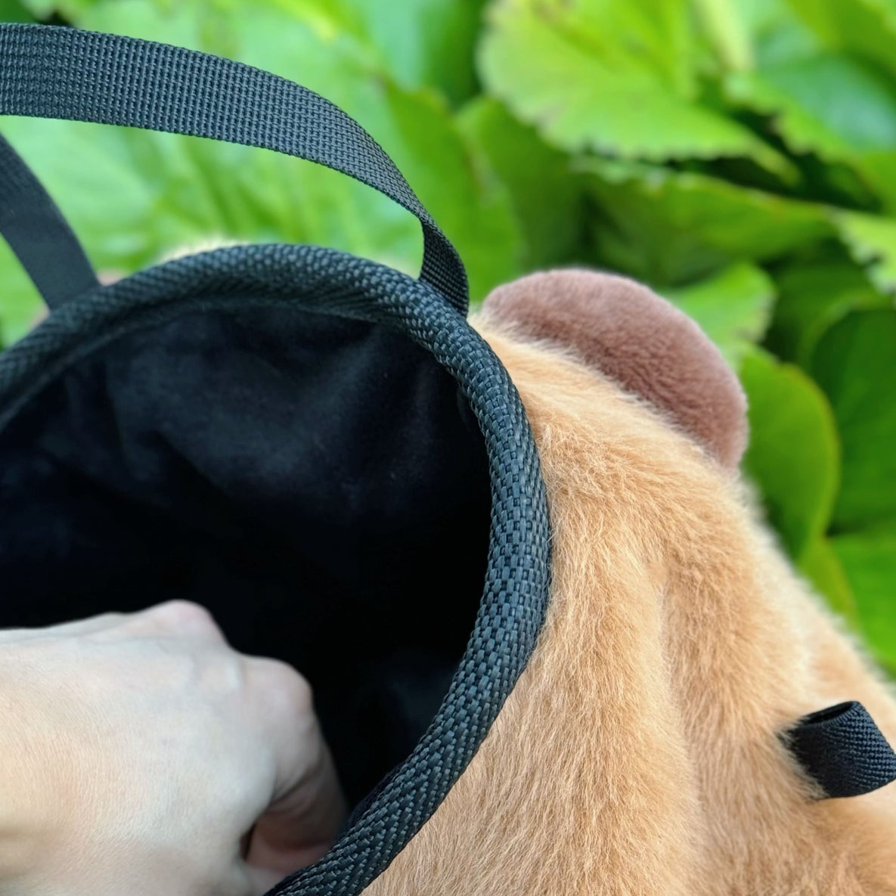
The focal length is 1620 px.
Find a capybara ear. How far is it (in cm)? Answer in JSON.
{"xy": [632, 346], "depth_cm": 44.7}
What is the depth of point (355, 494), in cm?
48.4
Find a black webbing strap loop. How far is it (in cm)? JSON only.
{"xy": [132, 102], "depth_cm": 39.1}
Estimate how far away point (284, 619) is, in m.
0.548
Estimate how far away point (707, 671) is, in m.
0.404
